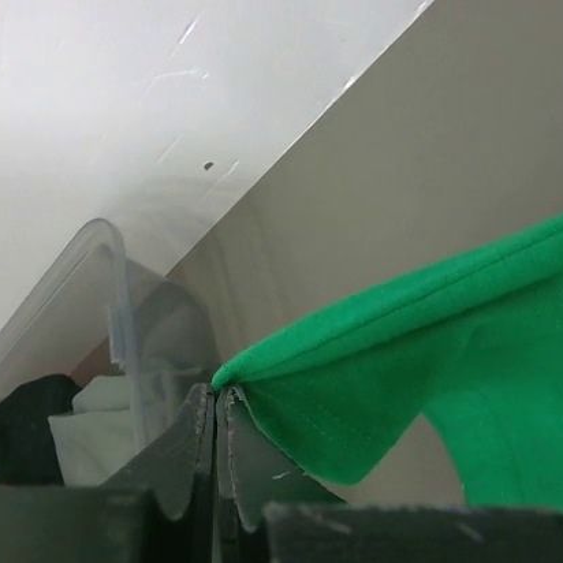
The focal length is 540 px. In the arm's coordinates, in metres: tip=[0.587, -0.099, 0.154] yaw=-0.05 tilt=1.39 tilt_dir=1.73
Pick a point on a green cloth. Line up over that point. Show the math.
Green cloth: pixel (511, 340)
Spot straight below the gripper: (442, 453)
Error right in the picture ≈ 0.048 m
Error up in the picture ≈ 0.026 m
Picture right, in the arm's axes = (cos(yaw), sin(yaw)) = (cos(-0.05), sin(-0.05)) = (0.999, -0.050)
Picture up, in the arm's axes = (-sin(yaw), cos(yaw)) = (0.050, 0.999)
Move = error right × picture right + error up × picture up = 0.048 × (0.999, -0.050) + 0.026 × (0.050, 0.999) = (0.049, 0.024) m
Target = tip + move = (0.587, -0.099) + (0.049, 0.024) = (0.636, -0.075) m
Length of the move = √(0.049² + 0.024²) = 0.055 m
Lined up already (within 0.02 m)? 0.055 ≥ 0.02, so no
